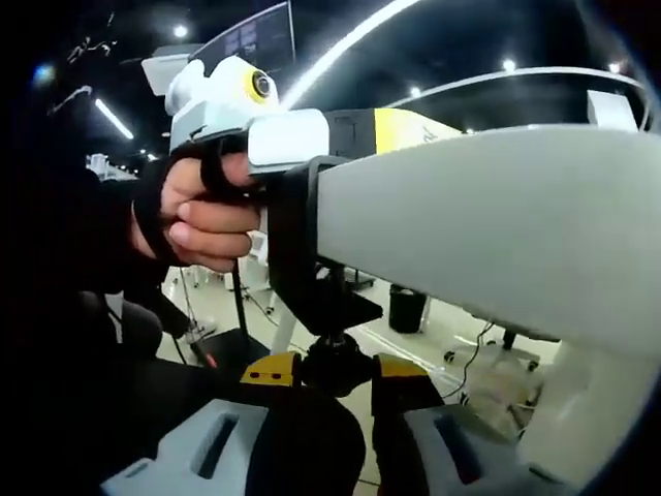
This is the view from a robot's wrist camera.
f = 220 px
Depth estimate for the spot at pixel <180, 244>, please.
10.2cm.
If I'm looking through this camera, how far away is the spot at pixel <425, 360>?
102.8cm.
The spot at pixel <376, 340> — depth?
125.9cm.
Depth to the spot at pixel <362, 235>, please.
4.6cm.
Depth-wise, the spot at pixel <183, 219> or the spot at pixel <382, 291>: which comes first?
The spot at pixel <183, 219>.
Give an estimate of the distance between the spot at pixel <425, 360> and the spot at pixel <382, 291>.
102.0cm.
